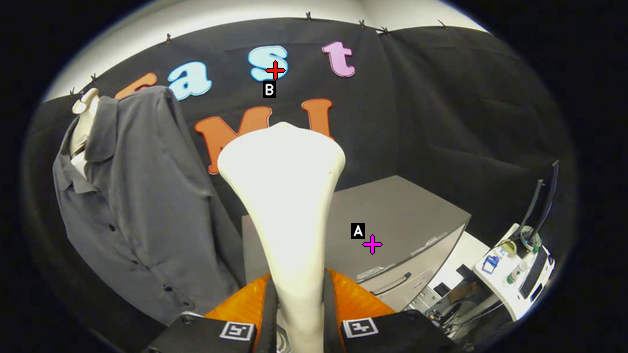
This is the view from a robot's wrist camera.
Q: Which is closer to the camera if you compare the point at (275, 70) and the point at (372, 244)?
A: point at (372, 244)
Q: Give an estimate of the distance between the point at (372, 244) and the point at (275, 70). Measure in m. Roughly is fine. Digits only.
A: 1.00
